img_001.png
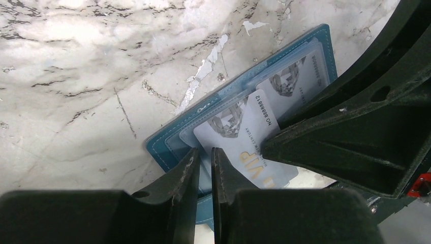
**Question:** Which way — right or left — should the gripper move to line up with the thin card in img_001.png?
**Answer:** Right

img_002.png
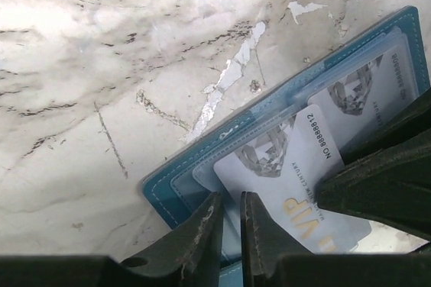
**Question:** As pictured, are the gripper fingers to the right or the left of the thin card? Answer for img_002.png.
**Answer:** Left

